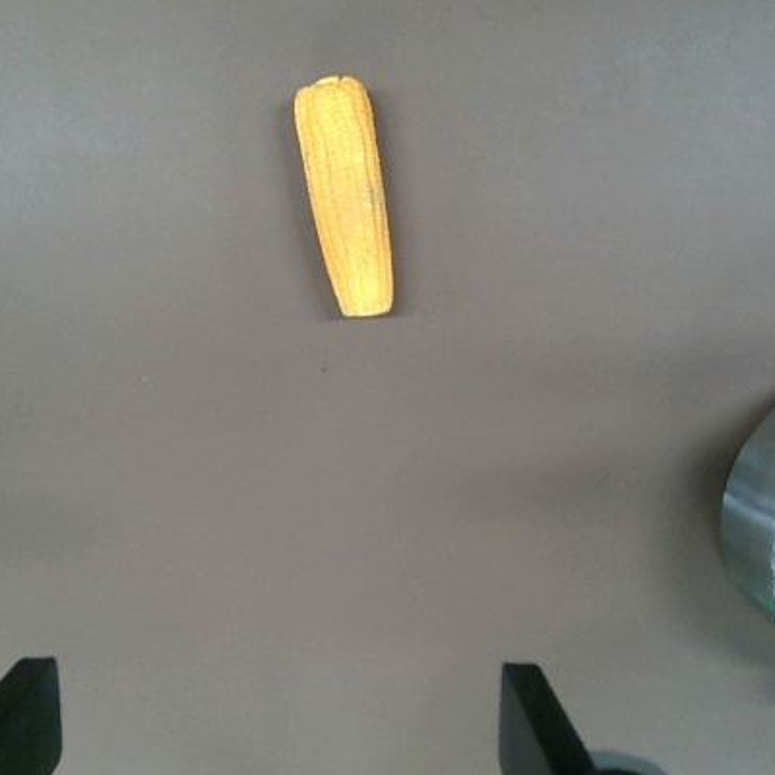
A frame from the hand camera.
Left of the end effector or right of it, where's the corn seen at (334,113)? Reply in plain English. To line up with the corn seen at (334,113), the gripper must shift right.
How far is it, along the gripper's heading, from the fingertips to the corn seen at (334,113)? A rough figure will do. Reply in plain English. In the pointing direction, the distance still to close between the jaws and the corn seen at (334,113) is 33 cm.
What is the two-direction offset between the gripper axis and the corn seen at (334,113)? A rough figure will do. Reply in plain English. The in-plane displacement from the gripper axis to the corn seen at (334,113) amounts to 1 cm right and 21 cm up.
